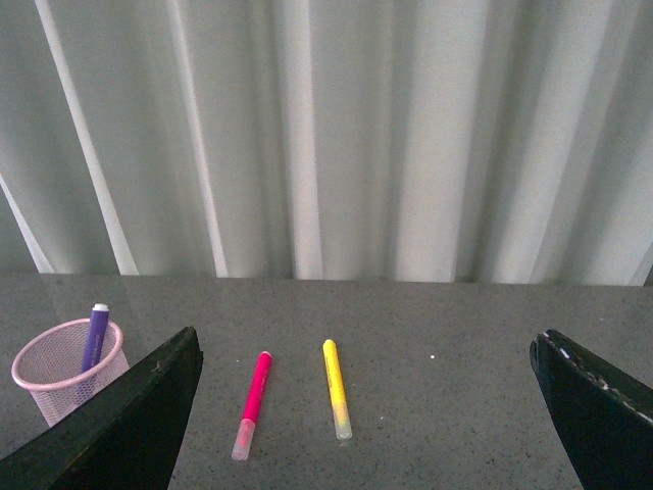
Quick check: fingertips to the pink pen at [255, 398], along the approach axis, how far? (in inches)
8.6

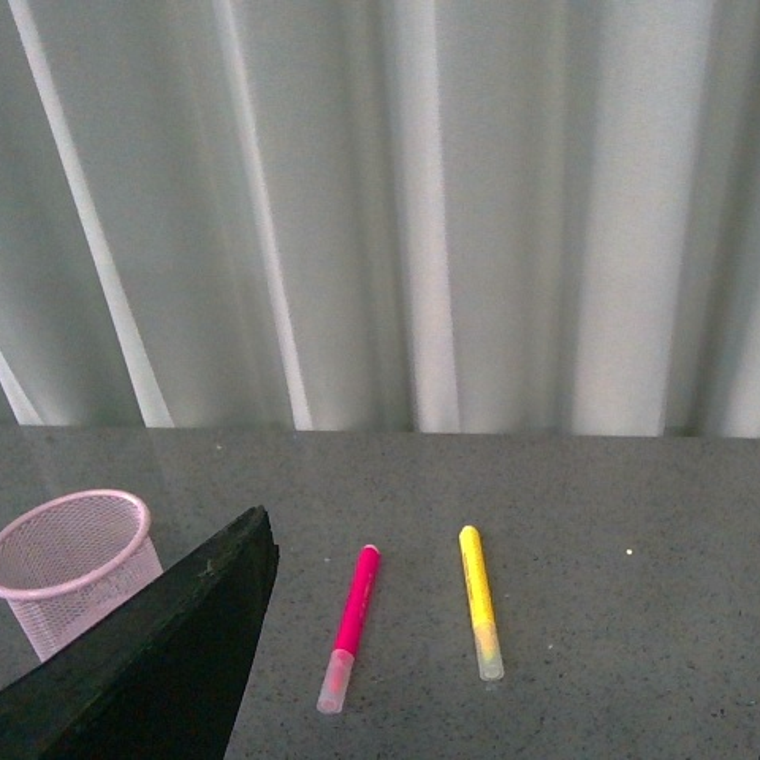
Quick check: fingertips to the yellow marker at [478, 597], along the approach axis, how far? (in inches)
9.3

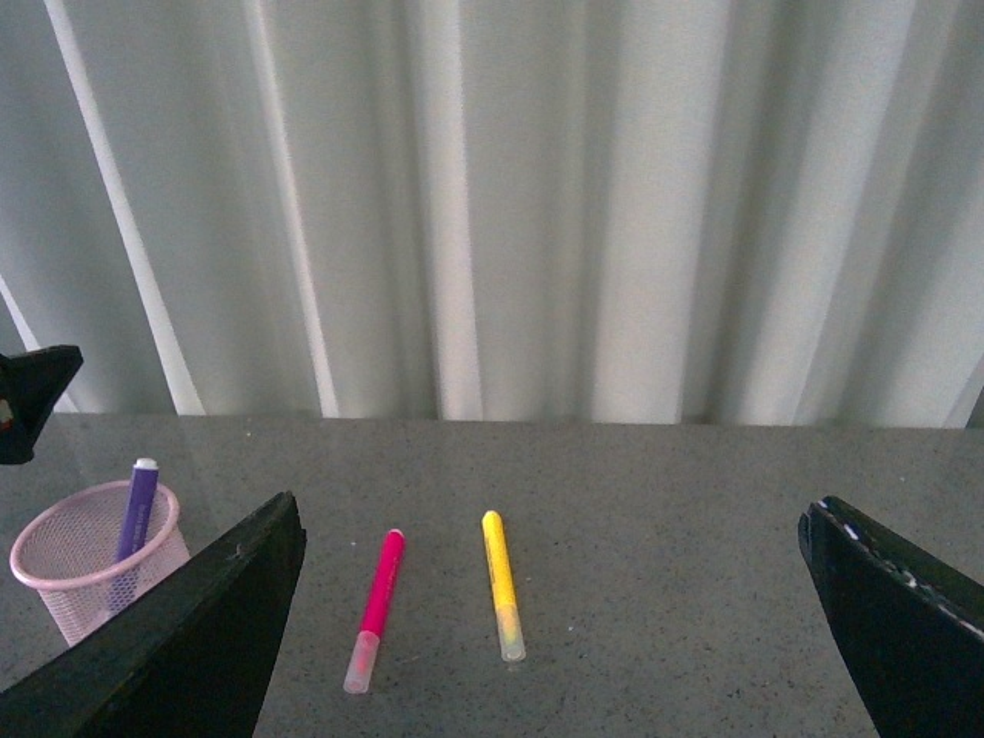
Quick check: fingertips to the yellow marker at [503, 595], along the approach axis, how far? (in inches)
8.7

